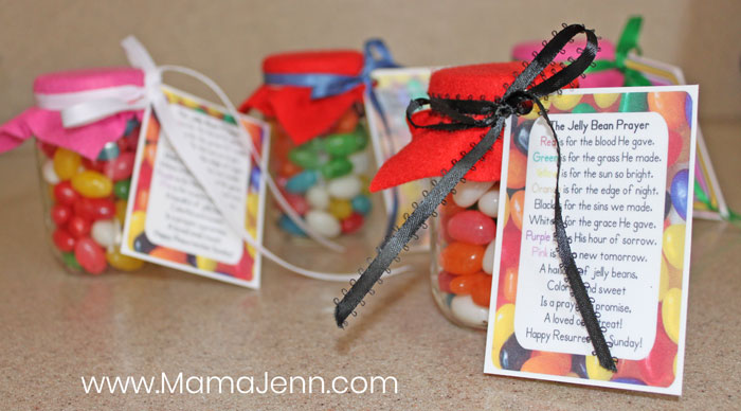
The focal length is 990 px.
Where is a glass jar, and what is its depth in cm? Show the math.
Location: (88, 203)
Endpoints: (87, 272), (89, 159)
Size in pixels = sqrt((89 - 87)**2 + (272 - 159)**2) = 113 px
Real size ~ 5.3 cm
Distance = focal length * real size / size in pixels = 990 * 5.3 / 113 = 46.4 cm
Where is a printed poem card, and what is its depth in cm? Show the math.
Location: (601, 238)
Endpoints: (576, 382), (620, 88)
Size in pixels = sqrt((620 - 576)**2 + (382 - 88)**2) = 297 px
Real size ~ 10.5 cm
Distance = focal length * real size / size in pixels = 990 * 10.5 / 297 = 35.0 cm
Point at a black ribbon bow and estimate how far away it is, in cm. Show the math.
Location: (468, 161)
Endpoints: (341, 326), (563, 28)
Size in pixels = sqrt((563 - 341)**2 + (326 - 28)**2) = 372 px
Real size ~ 13.5 cm
Distance = focal length * real size / size in pixels = 990 * 13.5 / 372 = 35.9 cm
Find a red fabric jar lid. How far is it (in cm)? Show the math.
Location: (451, 142)
Endpoints: (375, 191), (514, 61)
Size in pixels = sqrt((514 - 375)**2 + (191 - 61)**2) = 190 px
Real size ~ 7.1 cm
Distance = focal length * real size / size in pixels = 990 * 7.1 / 190 = 37.0 cm
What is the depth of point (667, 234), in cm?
34.6
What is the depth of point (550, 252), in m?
0.36
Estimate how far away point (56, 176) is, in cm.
46.5
